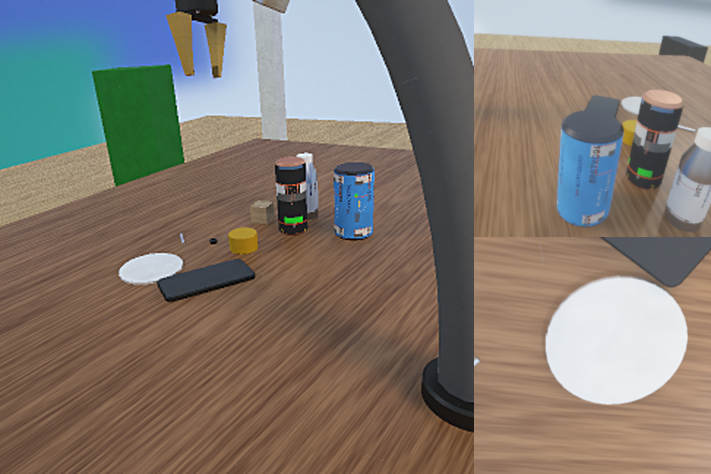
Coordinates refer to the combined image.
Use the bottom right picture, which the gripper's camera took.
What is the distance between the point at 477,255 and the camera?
38.0 centimetres

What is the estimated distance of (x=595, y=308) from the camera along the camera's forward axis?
0.405m

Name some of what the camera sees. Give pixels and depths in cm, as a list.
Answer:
- coaster (616, 340): 42.0 cm

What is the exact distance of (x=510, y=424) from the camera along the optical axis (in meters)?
0.450

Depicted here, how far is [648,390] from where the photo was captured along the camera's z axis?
446 mm
